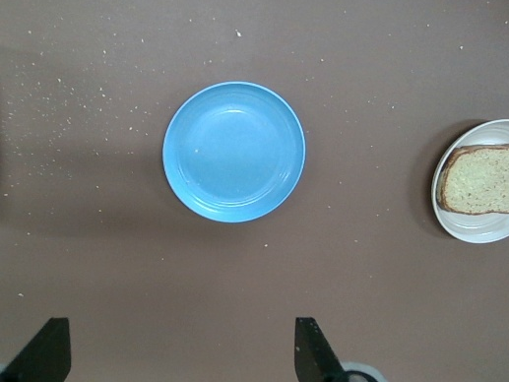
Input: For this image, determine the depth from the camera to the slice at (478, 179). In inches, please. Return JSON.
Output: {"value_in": 23.3}
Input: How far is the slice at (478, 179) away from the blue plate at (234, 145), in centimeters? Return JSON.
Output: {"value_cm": 39.3}
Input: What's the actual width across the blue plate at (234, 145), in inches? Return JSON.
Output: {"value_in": 7.7}
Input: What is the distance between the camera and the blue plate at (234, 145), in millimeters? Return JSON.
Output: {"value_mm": 540}
